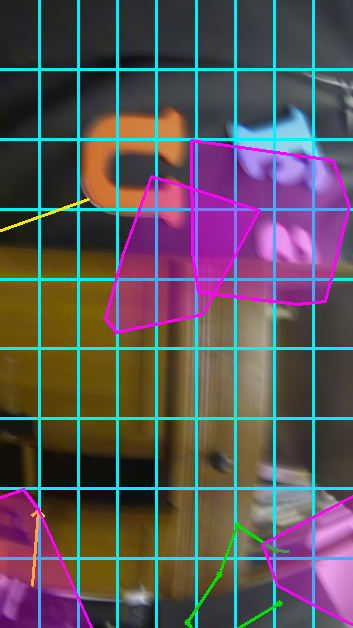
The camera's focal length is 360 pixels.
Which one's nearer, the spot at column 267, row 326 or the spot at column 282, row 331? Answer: The spot at column 267, row 326.
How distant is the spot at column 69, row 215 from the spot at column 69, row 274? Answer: Approximately 0.440 m.
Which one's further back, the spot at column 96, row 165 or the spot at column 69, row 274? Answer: The spot at column 96, row 165.
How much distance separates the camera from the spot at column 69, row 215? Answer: Approximately 0.803 m.
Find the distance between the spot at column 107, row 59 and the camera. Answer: Approximately 0.727 m.
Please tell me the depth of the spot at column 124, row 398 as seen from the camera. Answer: Approximately 0.447 m.
